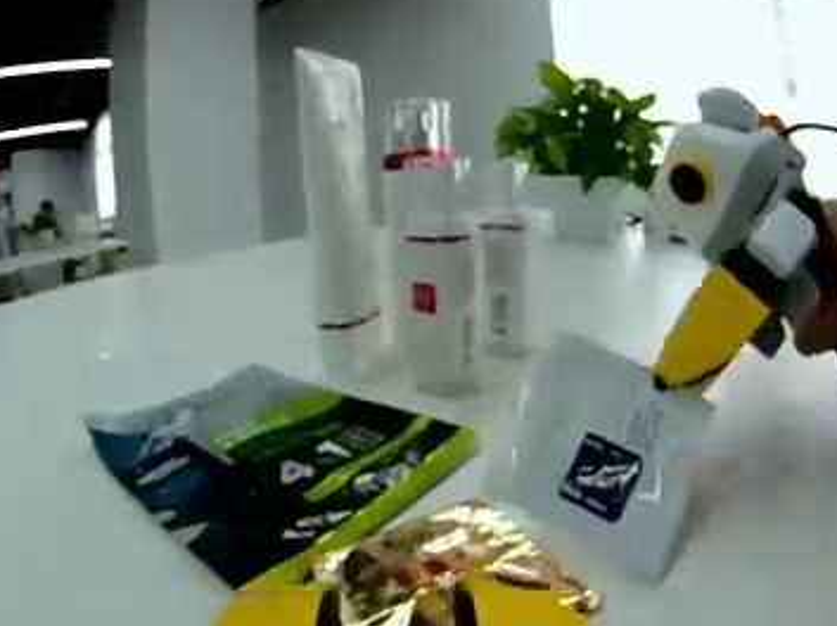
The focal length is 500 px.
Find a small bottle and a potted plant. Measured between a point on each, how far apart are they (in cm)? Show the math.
Small bottle: pixel (499, 228), depth ~ 28.6 cm
Potted plant: pixel (589, 141), depth ~ 82.6 cm
Offset across the image ~ 45.0 cm
Depth offset = 82.6 - 28.6 = 54.0 cm
Distance = sqrt(offset across the image**2 + depth offset**2) = sqrt(45.0**2 + 54.0**2) = 70.3 cm
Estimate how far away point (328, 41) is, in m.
2.884
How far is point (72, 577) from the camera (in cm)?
13.3
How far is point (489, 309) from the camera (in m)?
0.304
